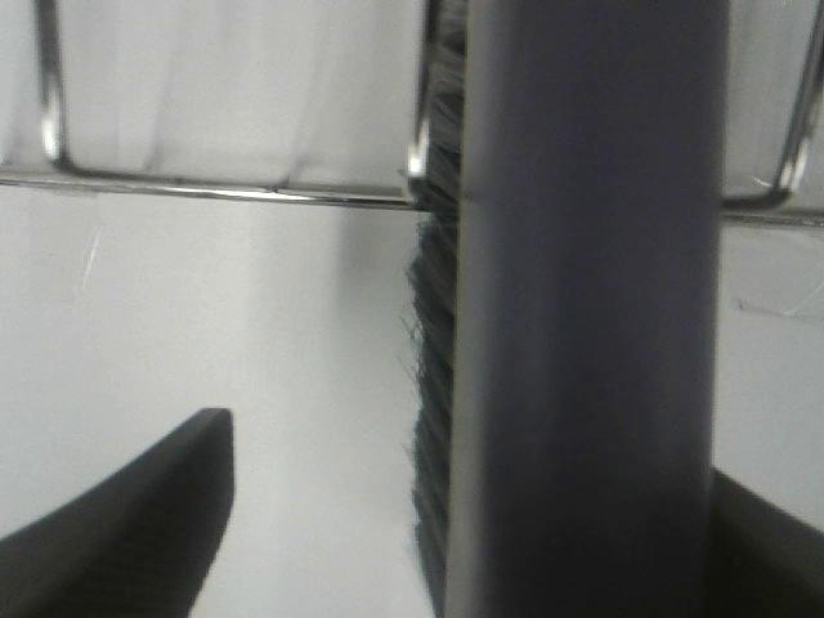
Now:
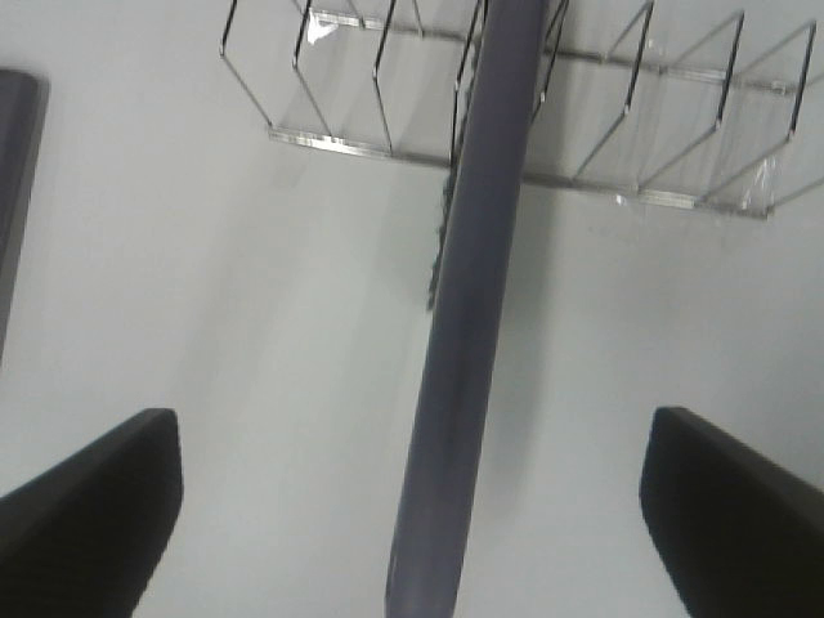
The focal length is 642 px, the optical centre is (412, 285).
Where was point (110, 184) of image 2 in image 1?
out of view
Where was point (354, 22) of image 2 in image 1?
out of view
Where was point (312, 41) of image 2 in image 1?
out of view
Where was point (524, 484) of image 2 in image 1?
out of view
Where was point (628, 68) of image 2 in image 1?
out of view
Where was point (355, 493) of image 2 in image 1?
out of view
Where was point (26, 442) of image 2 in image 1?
out of view
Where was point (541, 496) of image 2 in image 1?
out of view
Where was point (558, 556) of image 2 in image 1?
out of view
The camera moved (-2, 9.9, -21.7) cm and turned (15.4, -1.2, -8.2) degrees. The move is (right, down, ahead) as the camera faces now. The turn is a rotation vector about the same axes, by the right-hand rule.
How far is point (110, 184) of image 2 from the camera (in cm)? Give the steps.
Same point in image 1: out of view, so can't triangulate
Depth by eye ≈ 40.5 cm
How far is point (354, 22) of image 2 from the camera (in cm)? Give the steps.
Same point in image 1: out of view, so can't triangulate
Depth by eye ≈ 40.4 cm
